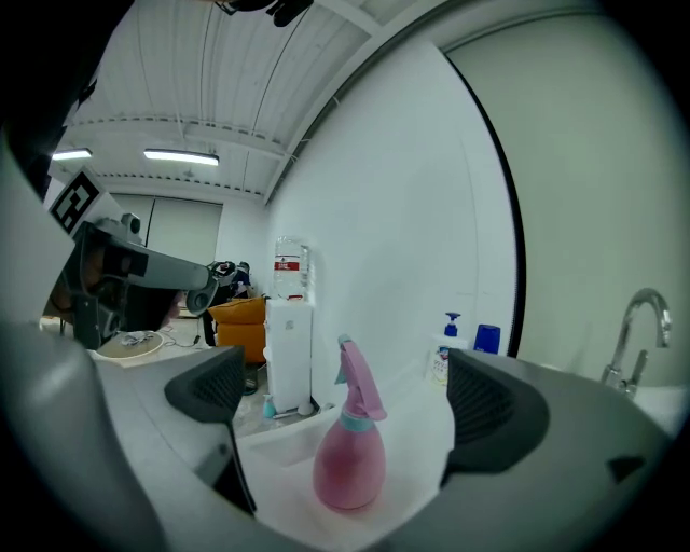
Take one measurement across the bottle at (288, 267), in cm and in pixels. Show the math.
True size: about 22.6 cm
Opposite edges: (274, 267), (307, 269)
Size in the image = sqrt((307 - 274)^2 + (269 - 267)^2) = 33 px
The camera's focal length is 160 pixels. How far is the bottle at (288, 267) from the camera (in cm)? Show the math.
Distance = focal length * true size / size in the image = 160 * 22.6 / 33 = 109.6 cm
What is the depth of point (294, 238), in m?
1.10
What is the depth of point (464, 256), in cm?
38.8
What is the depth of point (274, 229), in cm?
259.0
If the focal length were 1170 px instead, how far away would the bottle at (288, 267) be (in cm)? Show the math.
Distance = focal length * true size / size in the image = 1170 * 22.6 / 33 = 801.3 cm
